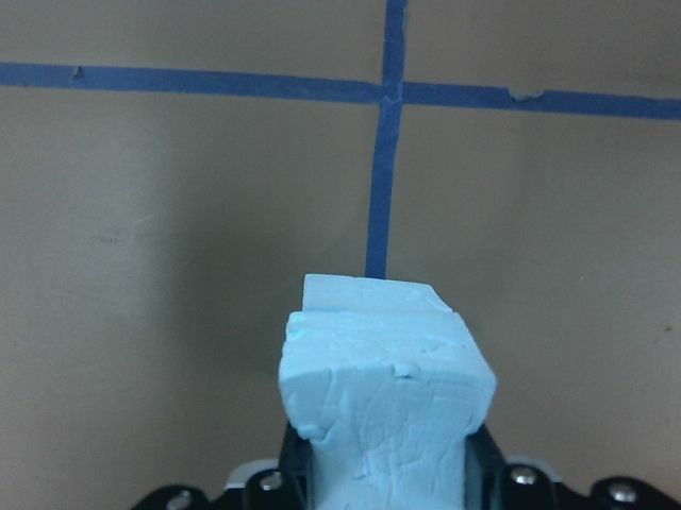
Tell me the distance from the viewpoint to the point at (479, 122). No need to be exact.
22 centimeters

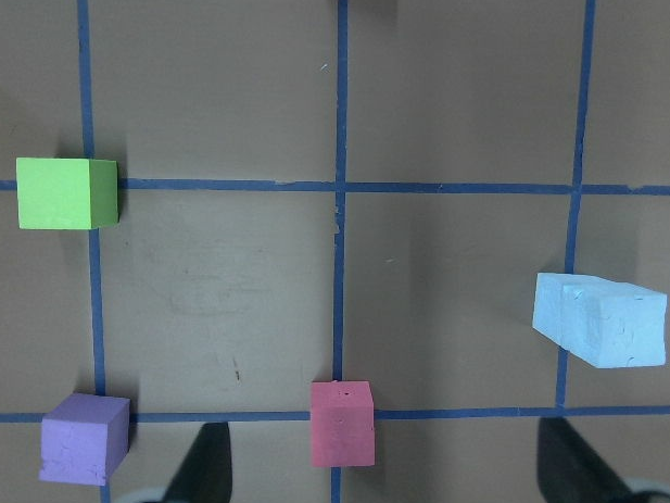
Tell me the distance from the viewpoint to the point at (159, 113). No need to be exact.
49 centimeters

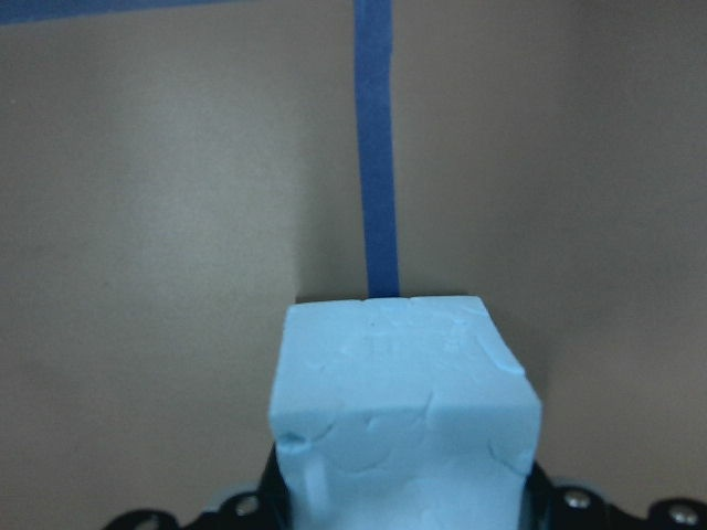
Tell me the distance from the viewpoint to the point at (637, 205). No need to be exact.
15 centimeters

